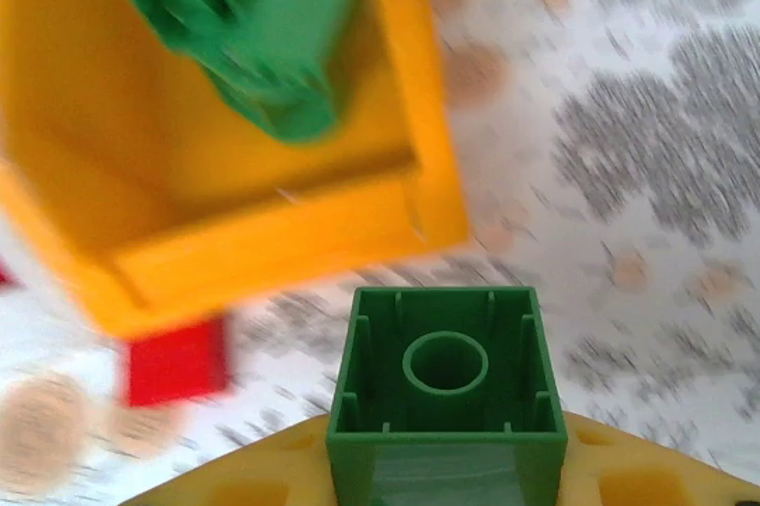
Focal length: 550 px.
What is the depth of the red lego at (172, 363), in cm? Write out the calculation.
True size ≈ 3.1 cm
Opposite edges: (128, 372), (224, 353)
Size in pixels = √((224 - 128)² + (372 - 353)²) = 98 px
Distance from the camera = focal length · true size / size in pixels = 550 · 3.1 / 98 = 17.4 cm
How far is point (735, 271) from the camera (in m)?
0.182
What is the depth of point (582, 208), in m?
0.196
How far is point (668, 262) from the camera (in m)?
0.186
